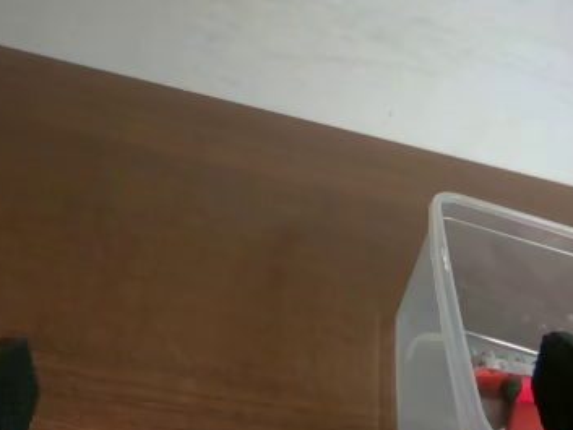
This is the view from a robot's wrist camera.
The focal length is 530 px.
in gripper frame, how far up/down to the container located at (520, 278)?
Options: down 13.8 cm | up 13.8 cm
down 13.8 cm

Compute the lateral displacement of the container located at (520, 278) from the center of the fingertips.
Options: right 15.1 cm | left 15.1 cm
right 15.1 cm

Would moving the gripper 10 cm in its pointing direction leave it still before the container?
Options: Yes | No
Yes

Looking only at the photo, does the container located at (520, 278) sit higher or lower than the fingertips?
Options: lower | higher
higher

